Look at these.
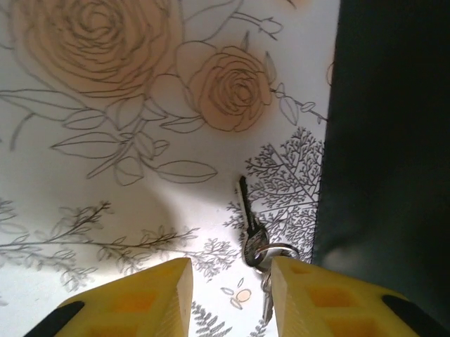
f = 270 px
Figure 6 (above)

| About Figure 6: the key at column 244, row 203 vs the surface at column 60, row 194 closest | the surface at column 60, row 194 |
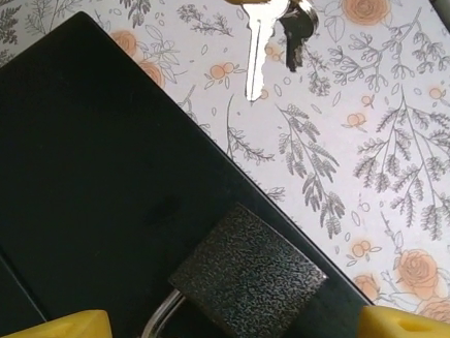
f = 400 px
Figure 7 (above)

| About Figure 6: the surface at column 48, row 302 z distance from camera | 9 centimetres |
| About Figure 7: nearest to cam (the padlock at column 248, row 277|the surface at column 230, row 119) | the padlock at column 248, row 277 |
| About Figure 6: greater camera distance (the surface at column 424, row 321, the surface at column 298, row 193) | the surface at column 298, row 193 |
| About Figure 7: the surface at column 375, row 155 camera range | 30 centimetres |
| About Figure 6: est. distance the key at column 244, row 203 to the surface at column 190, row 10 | 7 centimetres |
